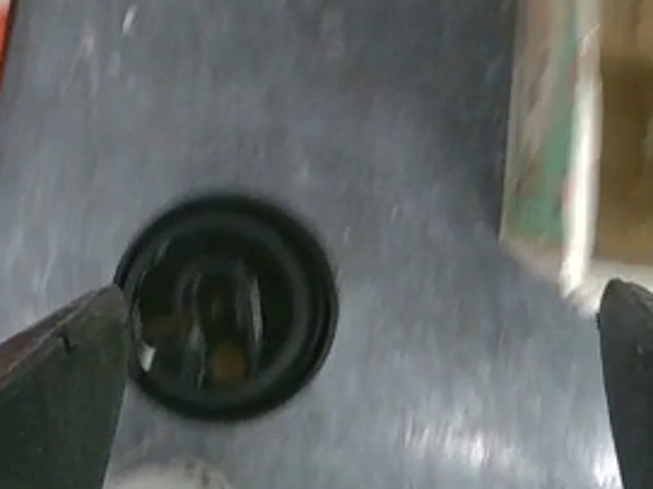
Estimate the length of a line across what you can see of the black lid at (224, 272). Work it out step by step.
Actual span ~ 8.3 cm
Opposite edges: (212, 195), (247, 416)
Span in the image = sqrt((247 - 212)**2 + (416 - 195)**2) = 224 px
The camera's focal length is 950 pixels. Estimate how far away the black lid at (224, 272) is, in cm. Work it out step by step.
Distance = focal length * actual span / span in the image = 950 * 8.3 / 224 = 35.2 cm
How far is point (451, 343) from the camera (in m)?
0.461
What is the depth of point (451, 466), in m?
0.460
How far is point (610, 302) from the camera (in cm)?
14.1
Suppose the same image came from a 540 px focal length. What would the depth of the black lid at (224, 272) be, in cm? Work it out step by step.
Distance = focal length * actual span / span in the image = 540 * 8.3 / 224 = 20.0 cm
